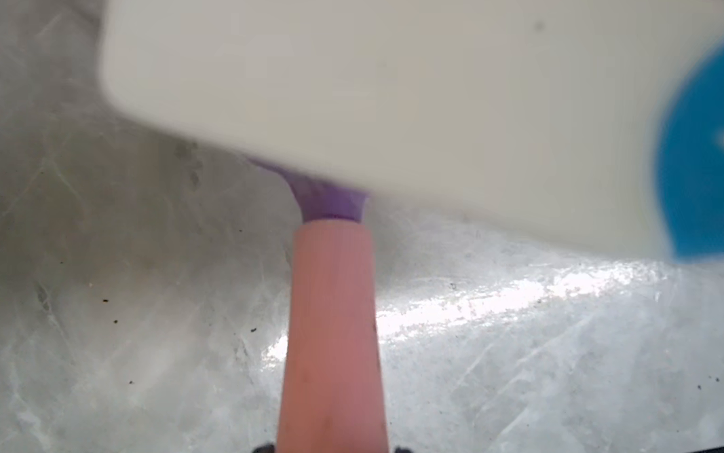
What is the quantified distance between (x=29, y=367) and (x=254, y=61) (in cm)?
19.3

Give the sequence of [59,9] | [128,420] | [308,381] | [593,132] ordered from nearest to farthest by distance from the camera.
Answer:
[593,132] → [308,381] → [59,9] → [128,420]

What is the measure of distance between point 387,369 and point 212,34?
0.503ft

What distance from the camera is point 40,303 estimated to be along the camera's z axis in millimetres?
182

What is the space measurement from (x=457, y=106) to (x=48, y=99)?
0.175 m

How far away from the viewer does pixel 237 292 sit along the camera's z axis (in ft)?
0.603

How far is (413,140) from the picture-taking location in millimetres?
63

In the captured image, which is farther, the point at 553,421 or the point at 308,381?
the point at 553,421

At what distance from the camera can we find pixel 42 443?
0.192 m

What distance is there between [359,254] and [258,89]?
4.4 cm

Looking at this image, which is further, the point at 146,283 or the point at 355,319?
the point at 146,283

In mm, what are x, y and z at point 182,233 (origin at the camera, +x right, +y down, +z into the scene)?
(-73, 2, 179)

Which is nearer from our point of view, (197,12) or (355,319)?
(197,12)

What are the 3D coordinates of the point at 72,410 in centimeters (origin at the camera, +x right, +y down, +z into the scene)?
(-12.6, 7.5, 19.0)

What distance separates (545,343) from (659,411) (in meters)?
0.055

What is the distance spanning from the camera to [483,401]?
0.195 meters

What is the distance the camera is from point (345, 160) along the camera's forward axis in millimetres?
65

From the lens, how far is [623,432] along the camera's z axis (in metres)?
0.199

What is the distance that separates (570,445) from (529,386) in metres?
0.031

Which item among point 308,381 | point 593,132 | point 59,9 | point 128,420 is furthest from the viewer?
point 128,420

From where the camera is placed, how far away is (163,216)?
7.00 inches

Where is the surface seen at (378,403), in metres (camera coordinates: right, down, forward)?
(0.003, 0.032, 0.088)

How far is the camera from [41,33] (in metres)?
0.165
